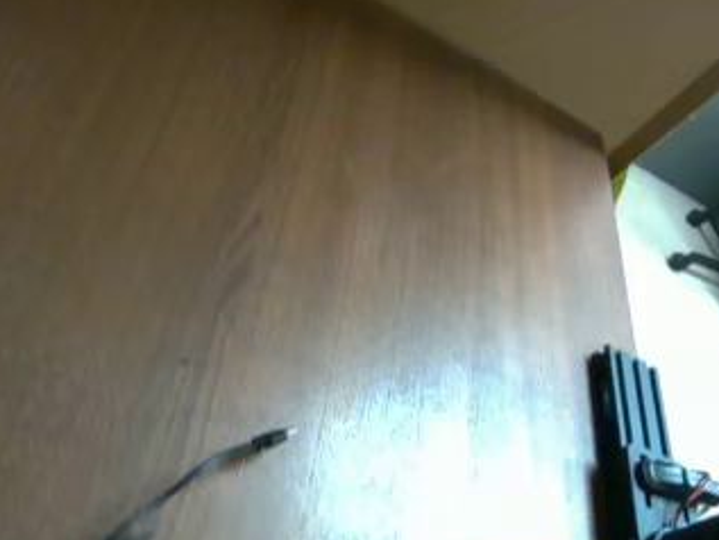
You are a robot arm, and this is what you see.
How far is the point at x=48, y=493 from me, looking through this camera?
1. 0.079 m 2. 0.363 m 3. 0.170 m 4. 0.777 m
2
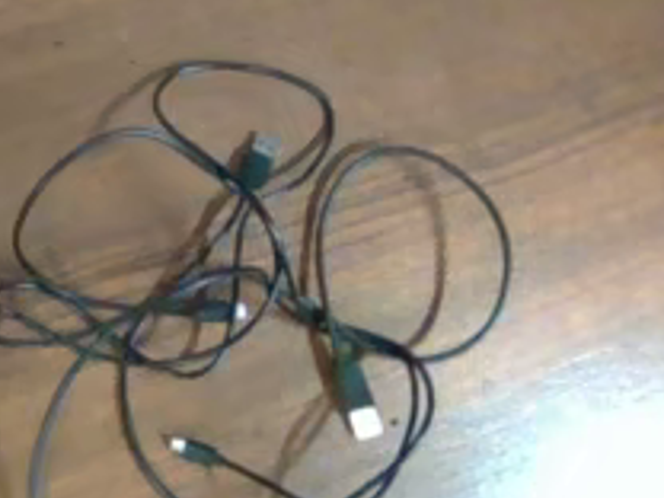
How far is the point at x=132, y=480 from me, looking through this camera?
1. 0.496 m 2. 1.708 m 3. 1.132 m 4. 0.750 m
1
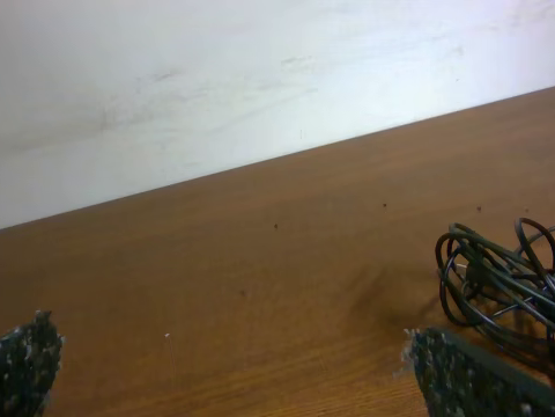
How far is the point at x=168, y=42 from me, looking through this camera?
1. 0.167 m 2. 0.094 m 3. 0.296 m 4. 0.527 m
4
